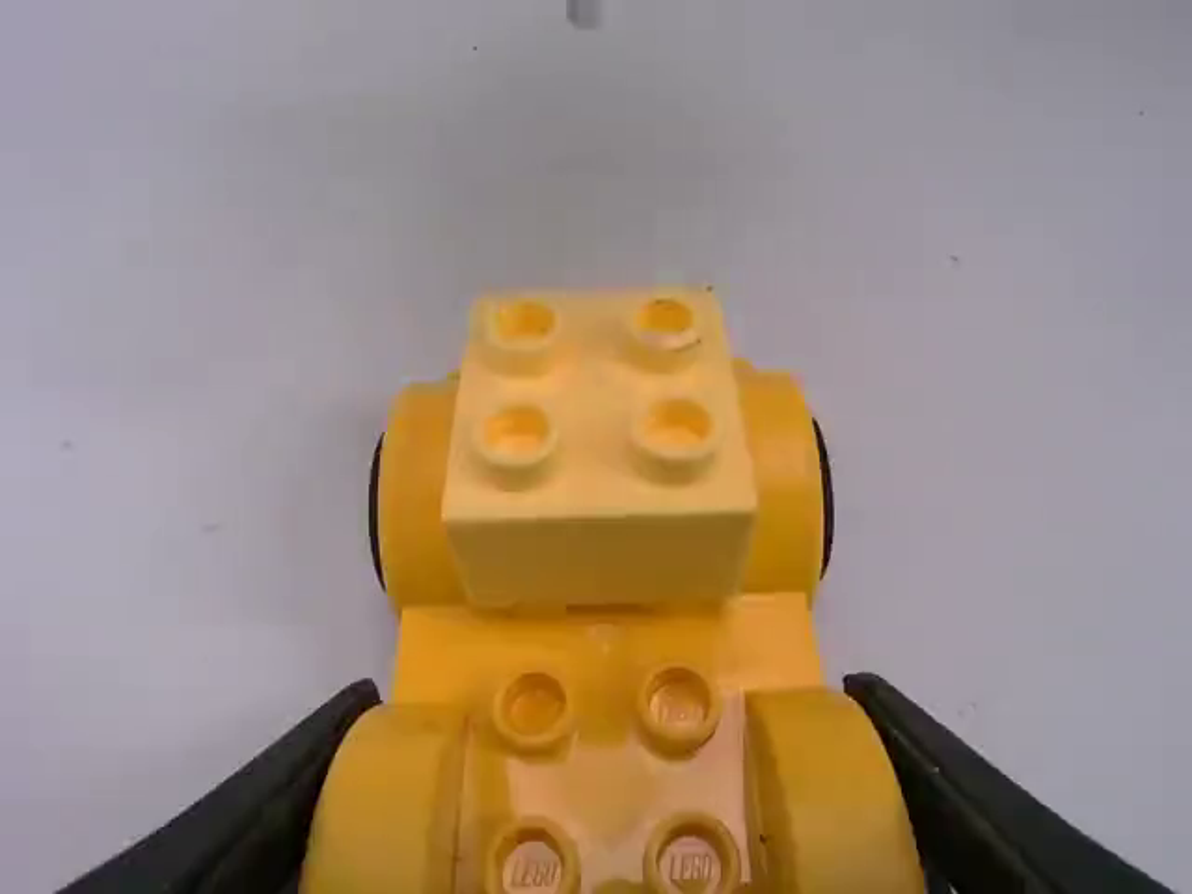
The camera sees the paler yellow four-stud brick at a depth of 0.078 metres.
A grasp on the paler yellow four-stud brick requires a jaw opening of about 0.032 metres.
